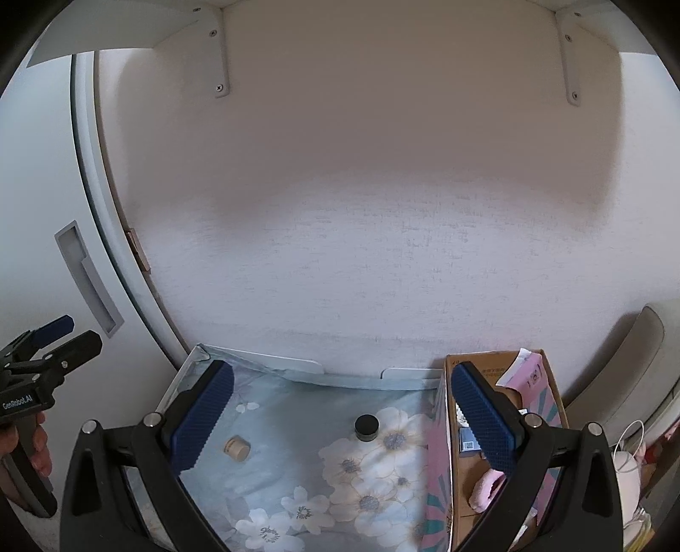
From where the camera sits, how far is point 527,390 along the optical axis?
12.58 inches

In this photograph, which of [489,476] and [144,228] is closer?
[489,476]

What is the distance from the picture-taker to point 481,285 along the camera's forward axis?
0.938 ft

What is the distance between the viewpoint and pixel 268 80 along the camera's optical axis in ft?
0.593

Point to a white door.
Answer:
[38, 238]

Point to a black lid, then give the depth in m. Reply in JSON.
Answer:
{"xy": [366, 427], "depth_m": 0.338}

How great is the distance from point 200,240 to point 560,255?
0.469 m

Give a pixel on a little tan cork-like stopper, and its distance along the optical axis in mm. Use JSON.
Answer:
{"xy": [237, 448], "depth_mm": 319}

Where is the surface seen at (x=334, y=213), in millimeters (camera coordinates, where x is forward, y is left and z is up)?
(264, 6, 83)

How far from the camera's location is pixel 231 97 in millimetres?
192

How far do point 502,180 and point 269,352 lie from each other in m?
0.427

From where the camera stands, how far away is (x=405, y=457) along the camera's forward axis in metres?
0.315

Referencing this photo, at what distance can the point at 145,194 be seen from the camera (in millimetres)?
275

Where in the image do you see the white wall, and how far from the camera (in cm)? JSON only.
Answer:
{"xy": [361, 255], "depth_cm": 29.0}

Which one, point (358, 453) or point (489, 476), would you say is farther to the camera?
point (358, 453)

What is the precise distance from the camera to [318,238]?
286 millimetres

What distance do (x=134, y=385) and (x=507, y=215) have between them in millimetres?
623

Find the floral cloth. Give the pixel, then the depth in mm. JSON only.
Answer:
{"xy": [298, 429], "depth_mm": 367}

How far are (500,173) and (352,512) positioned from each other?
1.440ft

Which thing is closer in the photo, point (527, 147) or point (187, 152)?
point (527, 147)

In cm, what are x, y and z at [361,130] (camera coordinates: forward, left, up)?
(20.6, -1.9, 15.0)

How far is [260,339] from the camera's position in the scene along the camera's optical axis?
0.417 meters

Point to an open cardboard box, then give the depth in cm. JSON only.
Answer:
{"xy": [548, 382], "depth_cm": 26.8}
